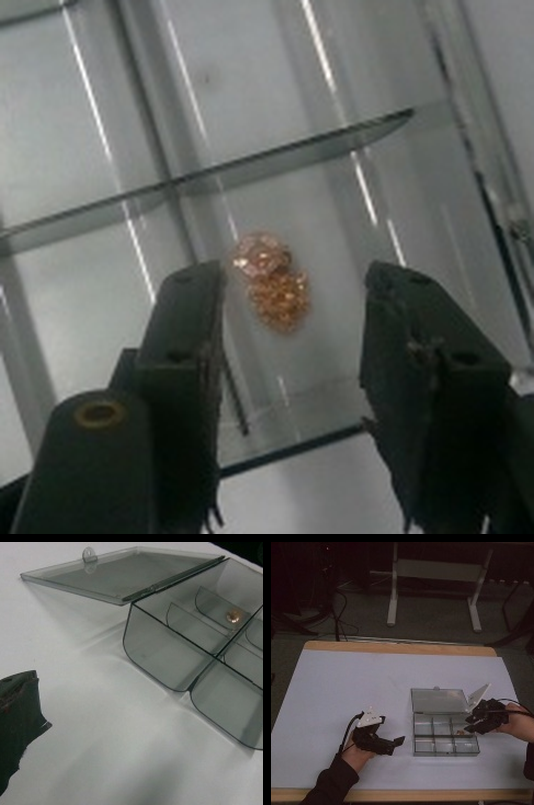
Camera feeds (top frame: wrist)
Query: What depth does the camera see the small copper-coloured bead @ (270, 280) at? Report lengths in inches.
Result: About 6.5 in.
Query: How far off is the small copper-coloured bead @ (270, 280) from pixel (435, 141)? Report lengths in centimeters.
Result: About 5.9 cm.
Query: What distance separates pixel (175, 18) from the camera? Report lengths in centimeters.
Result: About 16.7 cm.
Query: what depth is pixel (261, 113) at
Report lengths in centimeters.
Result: About 16.9 cm.
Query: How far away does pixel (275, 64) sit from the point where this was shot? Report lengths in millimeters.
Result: About 170 mm.
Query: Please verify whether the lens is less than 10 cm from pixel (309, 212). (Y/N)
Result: N.
